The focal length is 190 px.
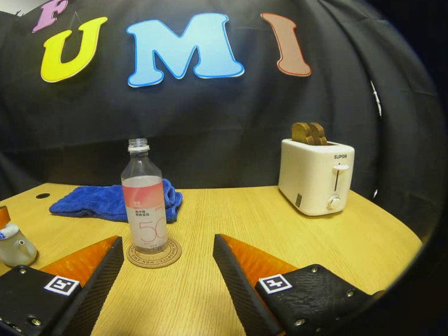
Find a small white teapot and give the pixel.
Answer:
(11,242)

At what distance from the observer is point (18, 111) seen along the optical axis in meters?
0.40

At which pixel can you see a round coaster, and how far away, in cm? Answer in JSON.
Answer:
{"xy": [156, 258], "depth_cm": 24.3}

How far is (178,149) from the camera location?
0.55 metres

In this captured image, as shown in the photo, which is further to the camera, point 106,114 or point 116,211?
point 106,114

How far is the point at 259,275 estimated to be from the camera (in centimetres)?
9.1

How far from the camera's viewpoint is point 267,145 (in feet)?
1.85

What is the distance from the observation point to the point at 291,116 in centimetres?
54.4

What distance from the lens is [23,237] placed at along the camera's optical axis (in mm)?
142

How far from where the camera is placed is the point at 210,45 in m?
0.46

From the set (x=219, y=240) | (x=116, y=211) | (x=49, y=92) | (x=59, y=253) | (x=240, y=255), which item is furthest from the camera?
(x=49, y=92)

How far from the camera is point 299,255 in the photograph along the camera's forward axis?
0.828 ft

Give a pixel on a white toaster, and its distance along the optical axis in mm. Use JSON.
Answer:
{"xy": [315, 176], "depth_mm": 336}

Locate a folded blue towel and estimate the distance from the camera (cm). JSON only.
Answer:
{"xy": [96, 205], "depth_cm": 35.2}

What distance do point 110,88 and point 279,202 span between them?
637mm

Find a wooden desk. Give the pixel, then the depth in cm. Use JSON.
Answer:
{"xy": [291, 245], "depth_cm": 28.3}

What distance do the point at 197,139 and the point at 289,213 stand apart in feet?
1.14

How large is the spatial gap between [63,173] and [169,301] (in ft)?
2.29

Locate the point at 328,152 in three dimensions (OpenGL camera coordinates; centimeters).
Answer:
(20.0, 2.8, -30.9)

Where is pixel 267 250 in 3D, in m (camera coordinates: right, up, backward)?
(0.082, -0.151, -0.276)

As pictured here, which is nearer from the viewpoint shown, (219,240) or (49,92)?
(219,240)

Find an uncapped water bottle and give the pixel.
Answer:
[143,202]

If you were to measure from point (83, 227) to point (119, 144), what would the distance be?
33.3 cm
